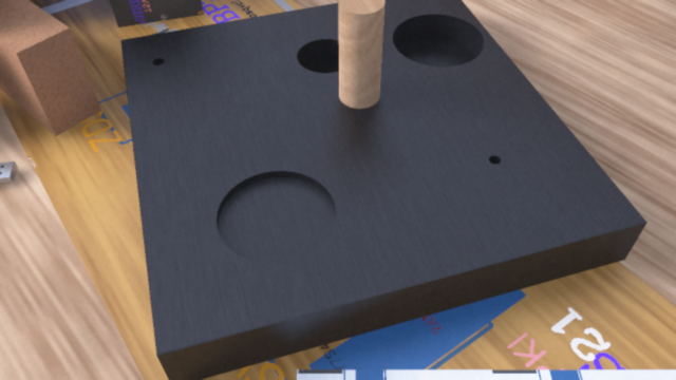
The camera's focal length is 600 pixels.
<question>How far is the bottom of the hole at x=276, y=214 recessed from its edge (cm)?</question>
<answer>0.4</answer>
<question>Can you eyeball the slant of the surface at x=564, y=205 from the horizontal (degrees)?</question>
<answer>0</answer>
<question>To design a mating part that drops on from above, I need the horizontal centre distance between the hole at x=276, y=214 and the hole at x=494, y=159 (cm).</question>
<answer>10.9</answer>
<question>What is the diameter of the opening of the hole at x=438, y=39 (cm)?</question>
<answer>5.5</answer>
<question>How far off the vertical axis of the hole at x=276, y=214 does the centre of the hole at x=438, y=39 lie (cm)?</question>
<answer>16.2</answer>
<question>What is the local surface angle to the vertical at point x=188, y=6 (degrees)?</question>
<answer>0</answer>
